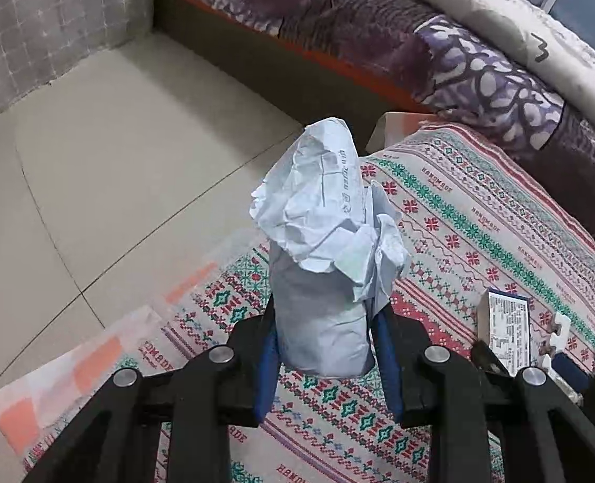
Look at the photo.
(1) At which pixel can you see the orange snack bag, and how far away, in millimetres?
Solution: Not in frame.
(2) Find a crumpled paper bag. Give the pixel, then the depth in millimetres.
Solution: 326,245, 91 mm
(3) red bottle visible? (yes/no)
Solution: No.
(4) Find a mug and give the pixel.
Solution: No mug in view.
